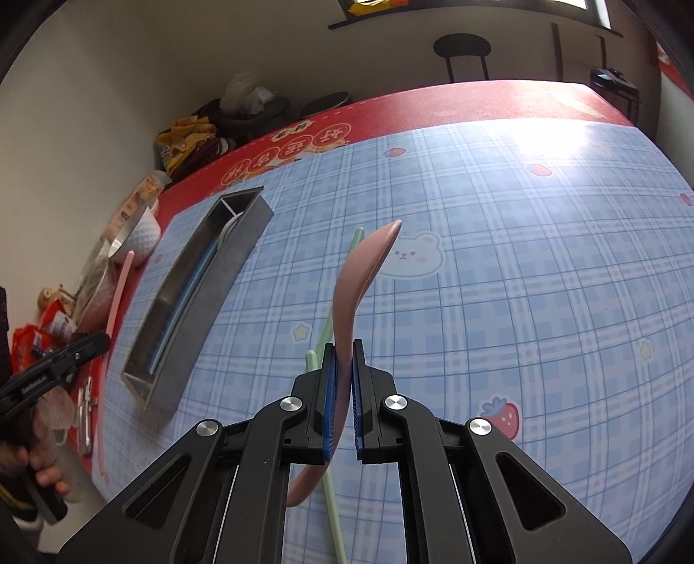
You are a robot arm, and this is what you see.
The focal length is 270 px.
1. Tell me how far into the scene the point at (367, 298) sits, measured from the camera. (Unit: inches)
8.4 inches.
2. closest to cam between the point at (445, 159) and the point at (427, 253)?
The point at (427, 253).
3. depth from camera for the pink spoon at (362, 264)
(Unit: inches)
4.2 inches.
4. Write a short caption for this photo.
Gripper holding a pink utensil over a table
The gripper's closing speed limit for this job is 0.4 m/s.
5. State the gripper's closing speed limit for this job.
The closing speed limit is 0.4 m/s.
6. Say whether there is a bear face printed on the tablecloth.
Yes, there is.
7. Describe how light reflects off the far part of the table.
Bright white glare at the upper right
